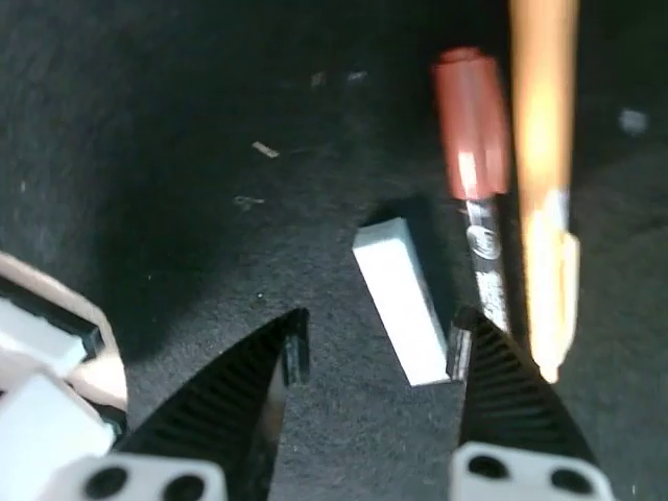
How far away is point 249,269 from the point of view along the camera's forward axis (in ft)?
0.589

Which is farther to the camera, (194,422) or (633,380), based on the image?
(633,380)

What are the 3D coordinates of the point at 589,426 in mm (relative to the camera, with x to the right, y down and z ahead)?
(101, 73, 197)

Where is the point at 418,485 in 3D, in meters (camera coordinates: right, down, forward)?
(0.035, 0.114, 0.230)

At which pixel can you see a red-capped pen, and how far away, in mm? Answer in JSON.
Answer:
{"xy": [475, 177], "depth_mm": 142}

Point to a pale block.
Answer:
[40, 436]

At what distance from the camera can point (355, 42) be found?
0.136m

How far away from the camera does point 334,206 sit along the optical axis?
0.532 ft

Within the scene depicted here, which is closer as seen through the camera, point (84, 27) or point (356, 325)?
point (84, 27)

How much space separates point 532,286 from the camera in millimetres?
162

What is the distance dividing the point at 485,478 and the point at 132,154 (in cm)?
14.7

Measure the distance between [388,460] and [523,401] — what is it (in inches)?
5.79

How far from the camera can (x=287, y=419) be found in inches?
8.65

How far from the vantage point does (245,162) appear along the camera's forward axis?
158mm

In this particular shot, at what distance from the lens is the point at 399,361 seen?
193 mm

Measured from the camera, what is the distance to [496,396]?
97 millimetres

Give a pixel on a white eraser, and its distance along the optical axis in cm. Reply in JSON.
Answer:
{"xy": [402, 297], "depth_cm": 16.7}

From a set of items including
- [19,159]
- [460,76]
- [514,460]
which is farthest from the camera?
[19,159]

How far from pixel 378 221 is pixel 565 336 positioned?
8.0cm

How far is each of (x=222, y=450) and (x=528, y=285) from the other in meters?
0.119

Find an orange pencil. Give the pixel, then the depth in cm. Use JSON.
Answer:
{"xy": [545, 177], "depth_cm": 13.9}
